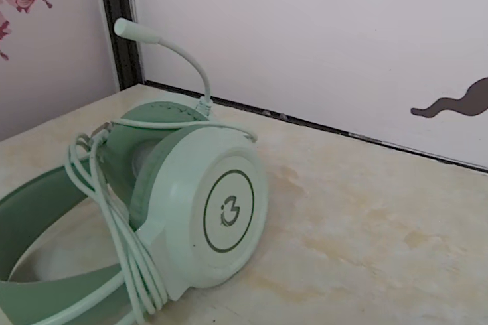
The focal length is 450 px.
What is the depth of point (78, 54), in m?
0.679
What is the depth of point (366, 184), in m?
0.406
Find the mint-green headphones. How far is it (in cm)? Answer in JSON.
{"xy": [180, 168], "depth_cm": 27.2}
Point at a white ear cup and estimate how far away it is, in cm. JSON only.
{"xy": [207, 203], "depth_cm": 27.7}
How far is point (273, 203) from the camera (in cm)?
39.3
